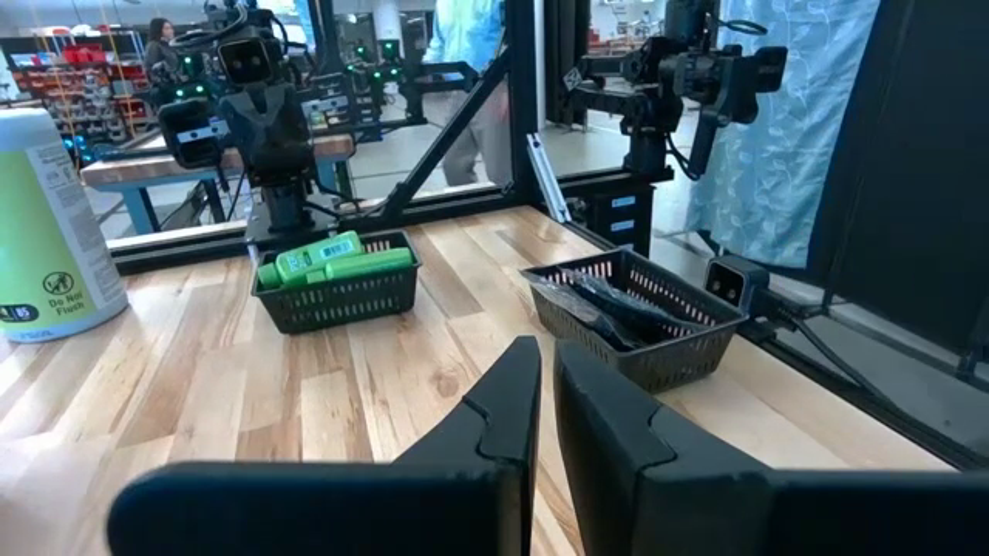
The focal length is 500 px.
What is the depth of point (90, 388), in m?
0.428
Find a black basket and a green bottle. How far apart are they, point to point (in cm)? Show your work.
Black basket: pixel (311, 308), depth ≈ 47.7 cm
Green bottle: pixel (300, 261), depth ≈ 48.0 cm
Offset in the image plane ≈ 4.6 cm
Depth offset = 48.0 - 47.7 = 0.3 cm
Straight-line distance = √(offset in the image plane² + depth offset²) = √(4.6² + 0.3²) = 4.6 cm
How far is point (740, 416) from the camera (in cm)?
34.0
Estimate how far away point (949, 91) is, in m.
1.593
